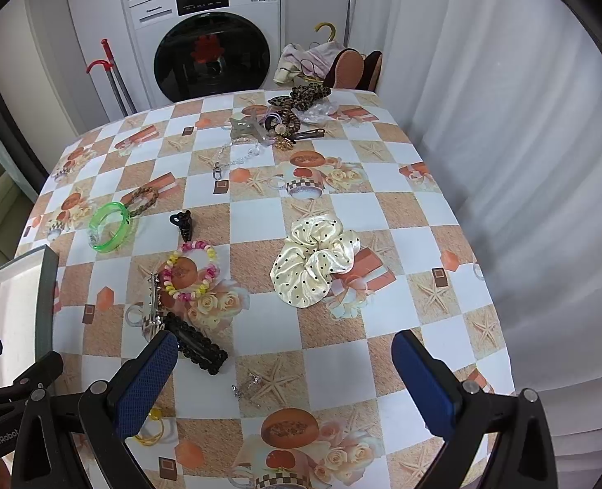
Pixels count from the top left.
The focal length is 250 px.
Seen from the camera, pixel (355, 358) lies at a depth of 22.8 cm.
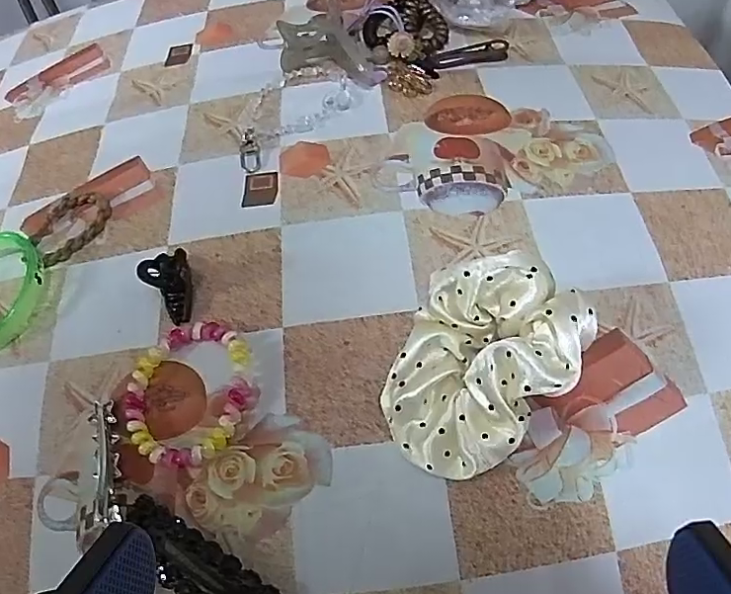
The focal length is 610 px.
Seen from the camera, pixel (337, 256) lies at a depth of 31.4 cm.
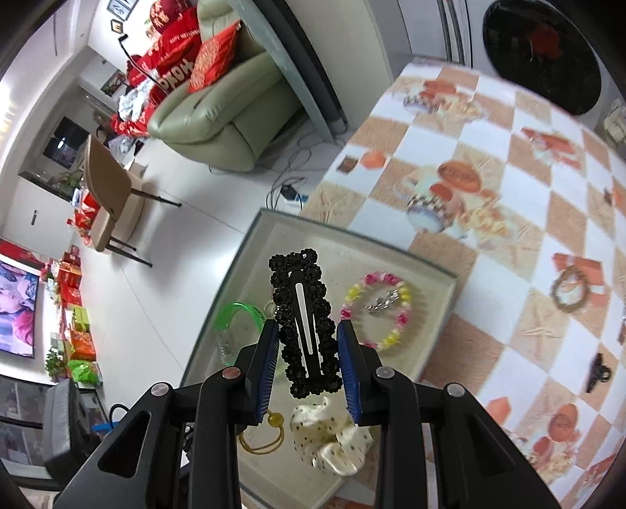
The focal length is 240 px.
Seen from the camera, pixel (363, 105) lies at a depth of 80.5 cm.
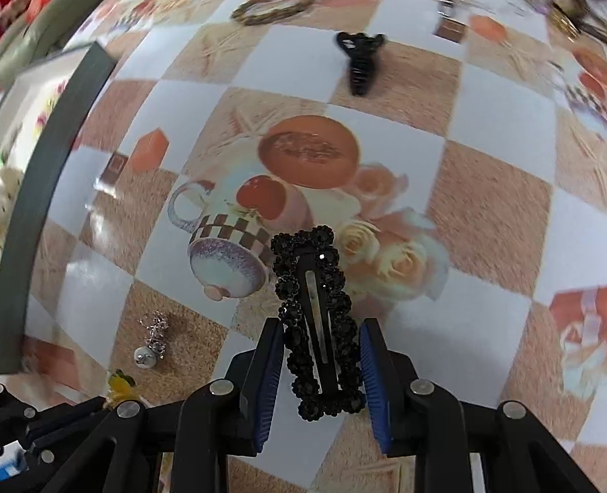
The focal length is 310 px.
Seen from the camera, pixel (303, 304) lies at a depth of 12.3 cm.
